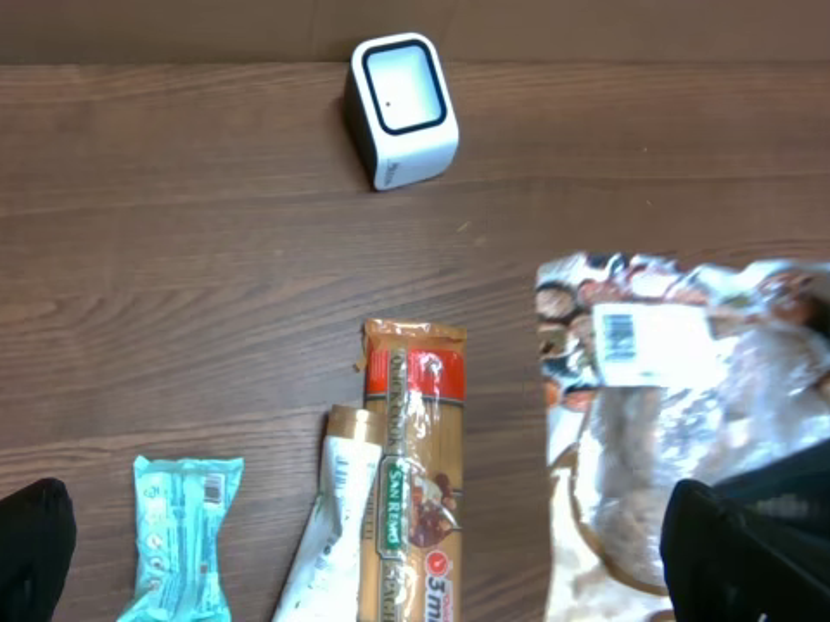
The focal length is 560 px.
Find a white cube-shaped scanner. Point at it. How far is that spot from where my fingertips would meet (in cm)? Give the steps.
Where the fingertips would meet: pixel (352, 511), depth ≈ 9.5 cm
White cube-shaped scanner: pixel (400, 118), depth ≈ 53.0 cm
Forward = object depth - fingertip depth = 53.0 - 9.5 = 43.5 cm
Right of the fingertips ≈ 4.0 cm
Down from the fingertips ≈ -21.8 cm
Total distance = √(forward² + right² + down²) = √(43.5² + 4.0² + (-21.8)²) = 48.8 cm
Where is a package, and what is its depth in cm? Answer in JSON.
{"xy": [412, 546], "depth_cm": 44.8}
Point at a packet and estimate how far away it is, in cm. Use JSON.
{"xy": [324, 581], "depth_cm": 42.4}
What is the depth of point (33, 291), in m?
0.49
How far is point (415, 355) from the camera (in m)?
0.50
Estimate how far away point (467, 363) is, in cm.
54.0
